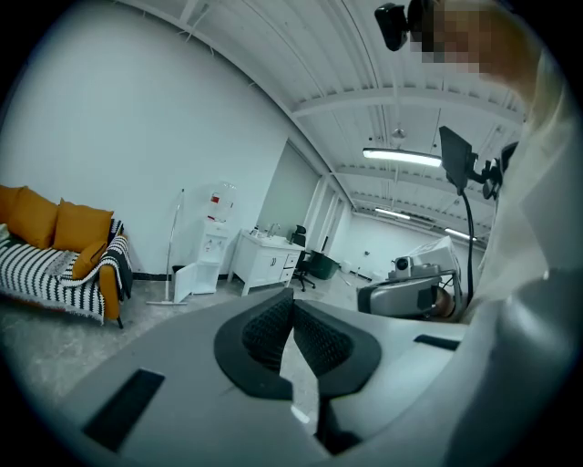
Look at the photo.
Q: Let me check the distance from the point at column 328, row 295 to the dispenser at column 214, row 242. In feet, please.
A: around 7.6 feet
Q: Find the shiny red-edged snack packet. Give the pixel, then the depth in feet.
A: I don't see the shiny red-edged snack packet anywhere in the frame.
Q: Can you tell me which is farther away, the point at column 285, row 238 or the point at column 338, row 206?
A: the point at column 338, row 206
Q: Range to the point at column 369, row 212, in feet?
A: around 16.1 feet
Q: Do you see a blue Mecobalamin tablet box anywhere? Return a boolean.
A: false
